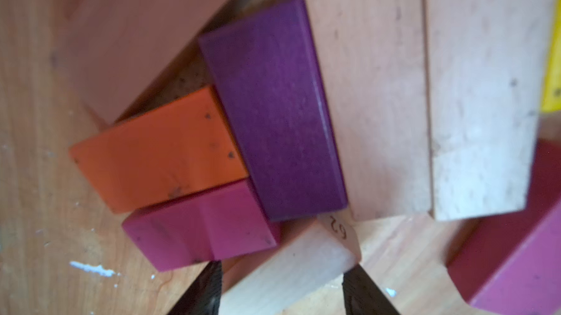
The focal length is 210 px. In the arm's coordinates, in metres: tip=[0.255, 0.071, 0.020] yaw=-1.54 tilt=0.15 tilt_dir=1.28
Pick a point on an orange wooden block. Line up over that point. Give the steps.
Orange wooden block: pixel (158, 149)
Where the gripper would land: (285, 271)
Offset right in the image: about -0.042 m
Offset up in the image: about 0.056 m
Image right, in the arm's axes = (cos(yaw), sin(yaw)) = (cos(-1.54), sin(-1.54)) = (0.031, -1.000)
Image up, in the arm's axes = (-sin(yaw), cos(yaw)) = (1.000, 0.031)
Move = offset right * image right + offset up * image up = -0.042 * (0.031, -1.000) + 0.056 * (1.000, 0.031) = (0.055, 0.044) m
New position = tip + move = (0.255, 0.071) + (0.055, 0.044) = (0.310, 0.115) m
Length of the move = sqrt(0.055^2 + 0.044^2) = 0.070 m
Lined up already (within 0.02 m)? 0.070 >= 0.02, so no
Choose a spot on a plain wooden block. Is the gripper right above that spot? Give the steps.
Plain wooden block: pixel (281, 277)
Where the gripper would land: (285, 271)
Offset right in the image: about -0.001 m
Offset up in the image: about 0.007 m (as if seen from straight overhead; perspective puts the point's pixel below the landing spot)
Image right, in the arm's axes = (cos(yaw), sin(yaw)) = (cos(-1.54), sin(-1.54)) = (0.031, -1.000)
Image up, in the arm's axes = (-sin(yaw), cos(yaw)) = (1.000, 0.031)
Move = offset right * image right + offset up * image up = -0.001 * (0.031, -1.000) + 0.007 * (1.000, 0.031) = (0.007, 0.001) m
New position = tip + move = (0.255, 0.071) + (0.007, 0.001) = (0.262, 0.072) m
Length of the move = sqrt(0.007^2 + 0.001^2) = 0.007 m
Lined up (within 0.02 m)? 0.007 < 0.02, so yes
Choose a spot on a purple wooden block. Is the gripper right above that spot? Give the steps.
Purple wooden block: pixel (272, 107)
Where the gripper would land: (285, 271)
Offset right in the image: about -0.004 m
Offset up in the image: about 0.071 m
Image right, in the arm's axes = (cos(yaw), sin(yaw)) = (cos(-1.54), sin(-1.54)) = (0.031, -1.000)
Image up, in the arm's axes = (-sin(yaw), cos(yaw)) = (1.000, 0.031)
Move = offset right * image right + offset up * image up = -0.004 * (0.031, -1.000) + 0.071 * (1.000, 0.031) = (0.071, 0.006) m
New position = tip + move = (0.255, 0.071) + (0.071, 0.006) = (0.326, 0.077) m
Length of the move = sqrt(0.071^2 + 0.006^2) = 0.071 m
Lined up (within 0.02 m)? 0.071 >= 0.02, so no
